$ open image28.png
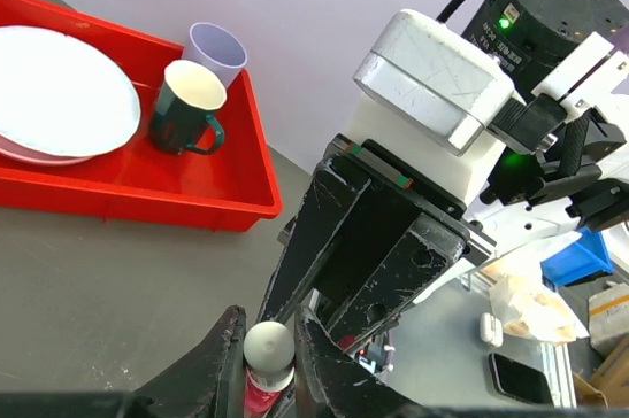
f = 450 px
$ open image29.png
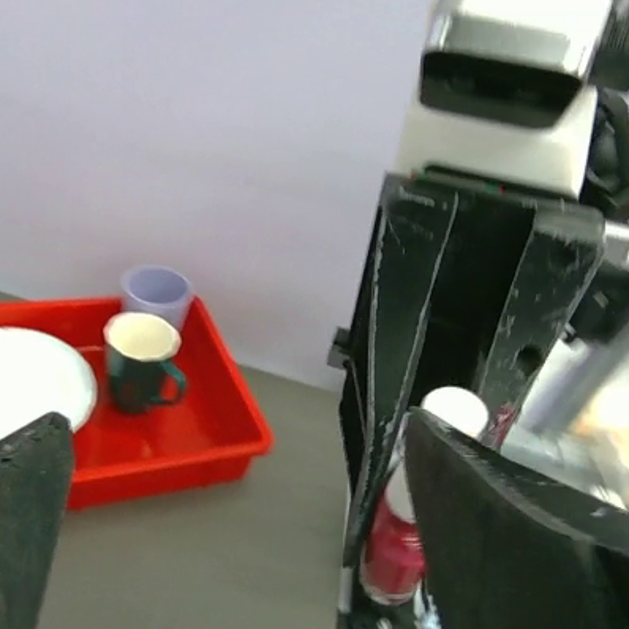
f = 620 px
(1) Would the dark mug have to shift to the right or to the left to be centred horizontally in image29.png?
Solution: right
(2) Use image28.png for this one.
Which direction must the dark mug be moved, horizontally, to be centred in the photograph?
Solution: right
